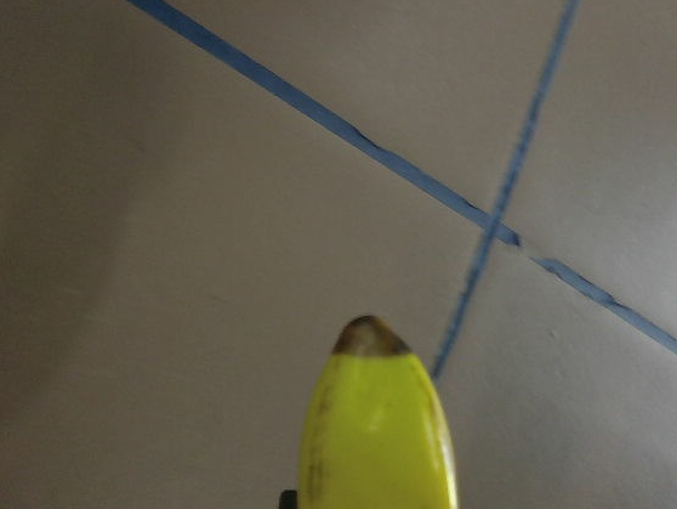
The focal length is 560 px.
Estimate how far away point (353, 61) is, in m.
0.330
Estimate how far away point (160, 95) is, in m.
0.280
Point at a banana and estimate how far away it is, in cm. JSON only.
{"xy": [376, 451], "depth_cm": 11.7}
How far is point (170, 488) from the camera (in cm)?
29.0
